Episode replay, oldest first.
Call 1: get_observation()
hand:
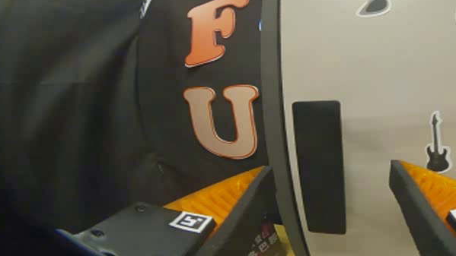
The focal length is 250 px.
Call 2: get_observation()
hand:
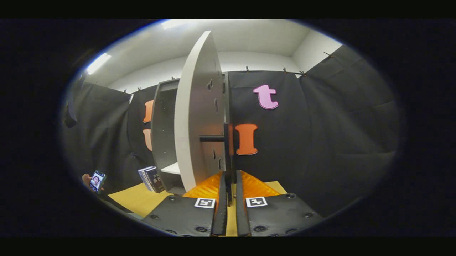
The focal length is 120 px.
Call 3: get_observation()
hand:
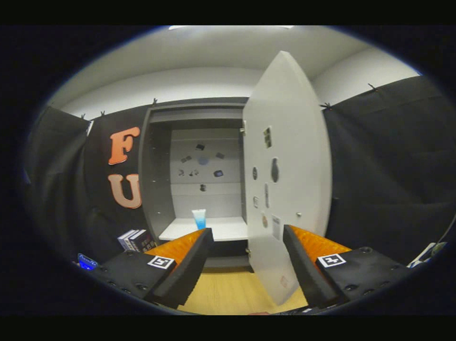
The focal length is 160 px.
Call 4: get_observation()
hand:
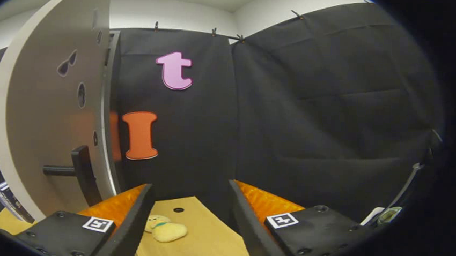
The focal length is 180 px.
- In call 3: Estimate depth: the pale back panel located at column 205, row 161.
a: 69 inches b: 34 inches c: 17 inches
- b
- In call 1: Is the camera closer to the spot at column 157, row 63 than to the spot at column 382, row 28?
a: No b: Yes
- a
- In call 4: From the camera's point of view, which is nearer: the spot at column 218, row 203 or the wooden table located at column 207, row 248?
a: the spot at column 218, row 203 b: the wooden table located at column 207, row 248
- b
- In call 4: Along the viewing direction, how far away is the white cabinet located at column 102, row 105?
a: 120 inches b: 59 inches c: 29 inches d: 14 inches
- d
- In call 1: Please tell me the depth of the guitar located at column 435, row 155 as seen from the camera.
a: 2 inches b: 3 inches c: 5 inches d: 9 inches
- c
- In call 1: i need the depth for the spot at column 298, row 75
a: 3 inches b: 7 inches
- b
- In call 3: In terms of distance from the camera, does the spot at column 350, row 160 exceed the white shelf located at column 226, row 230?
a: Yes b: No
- a
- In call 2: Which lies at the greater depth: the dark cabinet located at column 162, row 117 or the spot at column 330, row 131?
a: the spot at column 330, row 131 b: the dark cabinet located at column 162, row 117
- a
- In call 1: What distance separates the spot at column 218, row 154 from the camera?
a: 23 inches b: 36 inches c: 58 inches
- b
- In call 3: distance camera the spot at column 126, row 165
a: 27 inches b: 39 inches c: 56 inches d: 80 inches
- b
